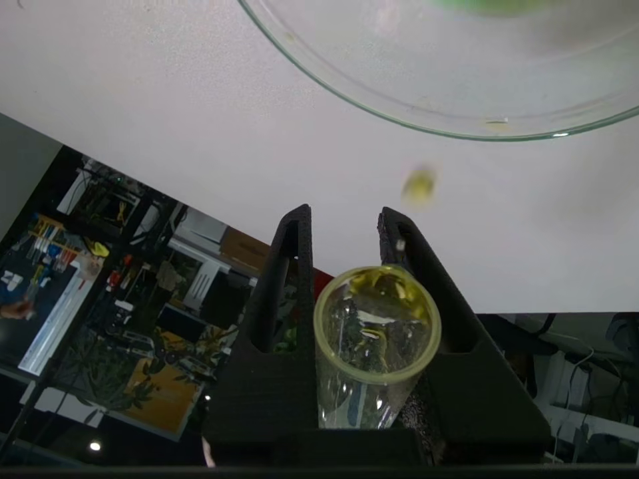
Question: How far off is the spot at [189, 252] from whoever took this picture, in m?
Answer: 2.81 metres

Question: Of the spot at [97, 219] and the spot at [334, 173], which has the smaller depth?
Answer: the spot at [334, 173]

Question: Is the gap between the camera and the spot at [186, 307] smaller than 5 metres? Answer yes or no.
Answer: yes

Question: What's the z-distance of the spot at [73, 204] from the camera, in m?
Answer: 2.62 metres

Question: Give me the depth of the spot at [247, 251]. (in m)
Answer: 2.48 metres

